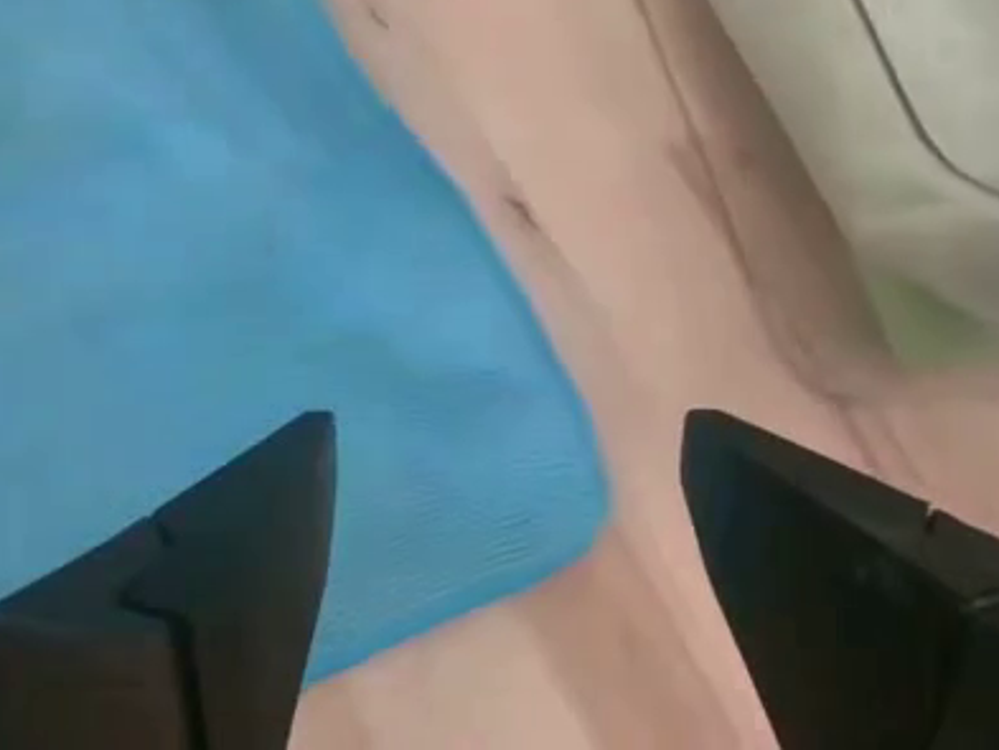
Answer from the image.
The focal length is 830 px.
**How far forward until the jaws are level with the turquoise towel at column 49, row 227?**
11.6cm

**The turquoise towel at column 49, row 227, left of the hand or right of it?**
left

